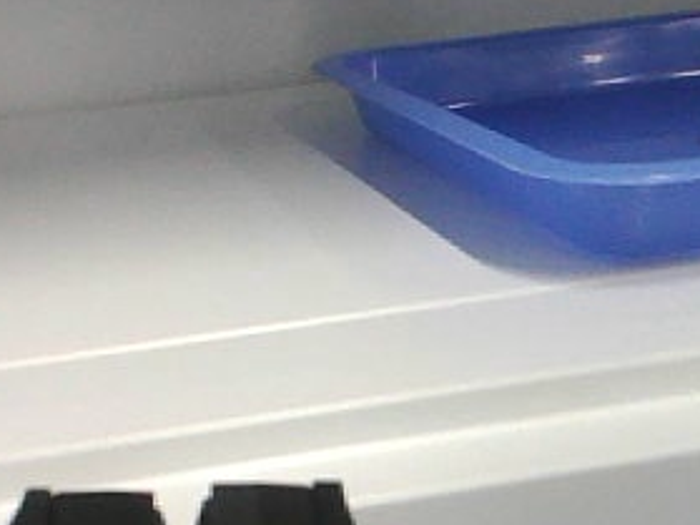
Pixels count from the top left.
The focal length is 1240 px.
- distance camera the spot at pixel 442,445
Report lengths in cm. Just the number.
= 27.5
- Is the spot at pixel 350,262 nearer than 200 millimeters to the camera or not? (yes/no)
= no
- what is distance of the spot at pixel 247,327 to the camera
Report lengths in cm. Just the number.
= 33.2
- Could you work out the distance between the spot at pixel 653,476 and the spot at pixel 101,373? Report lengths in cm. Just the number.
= 13.1
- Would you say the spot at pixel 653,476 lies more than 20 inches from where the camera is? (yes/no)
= no
